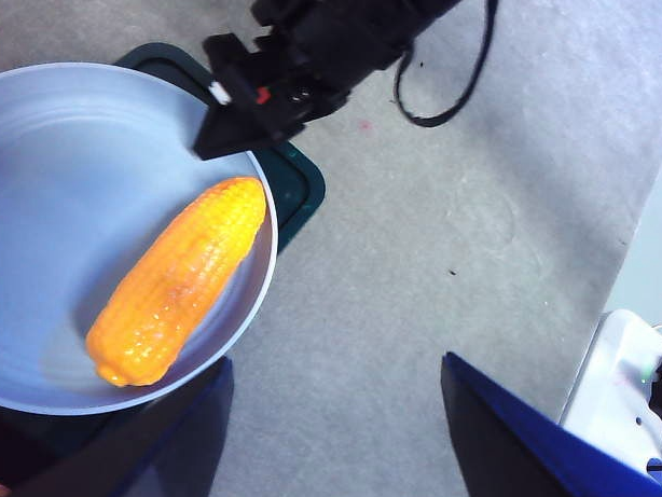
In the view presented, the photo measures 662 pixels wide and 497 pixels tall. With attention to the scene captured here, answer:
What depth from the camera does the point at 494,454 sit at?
3.52 inches

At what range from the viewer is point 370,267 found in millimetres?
354

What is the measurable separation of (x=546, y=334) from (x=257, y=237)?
241 millimetres

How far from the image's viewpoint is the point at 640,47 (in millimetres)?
547

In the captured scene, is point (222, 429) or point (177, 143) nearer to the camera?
point (222, 429)

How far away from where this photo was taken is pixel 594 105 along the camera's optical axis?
490 millimetres

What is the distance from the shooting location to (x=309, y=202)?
1.146 ft

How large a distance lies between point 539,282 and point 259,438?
0.25 metres

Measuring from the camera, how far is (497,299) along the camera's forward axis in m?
0.38

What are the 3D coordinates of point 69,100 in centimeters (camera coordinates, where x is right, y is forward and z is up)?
(-16.2, 30.9, 9.2)

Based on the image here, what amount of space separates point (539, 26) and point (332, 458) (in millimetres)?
460

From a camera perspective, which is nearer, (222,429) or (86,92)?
(222,429)

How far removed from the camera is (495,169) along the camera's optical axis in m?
0.42

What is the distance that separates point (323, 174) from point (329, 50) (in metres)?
0.13

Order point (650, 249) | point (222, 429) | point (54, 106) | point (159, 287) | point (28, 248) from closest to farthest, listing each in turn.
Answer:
point (222, 429) → point (159, 287) → point (28, 248) → point (54, 106) → point (650, 249)

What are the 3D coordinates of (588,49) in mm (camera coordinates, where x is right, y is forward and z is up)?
(271, 515, 211)

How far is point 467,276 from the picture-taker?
37.8 centimetres

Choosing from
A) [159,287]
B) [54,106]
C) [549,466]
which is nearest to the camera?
[549,466]

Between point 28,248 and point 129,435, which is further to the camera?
point 28,248

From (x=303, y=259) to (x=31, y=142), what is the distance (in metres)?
0.18

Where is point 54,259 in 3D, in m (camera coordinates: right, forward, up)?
(-0.160, 0.288, -0.006)

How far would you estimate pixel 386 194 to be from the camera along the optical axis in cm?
37.8

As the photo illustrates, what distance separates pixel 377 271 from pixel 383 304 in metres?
0.03
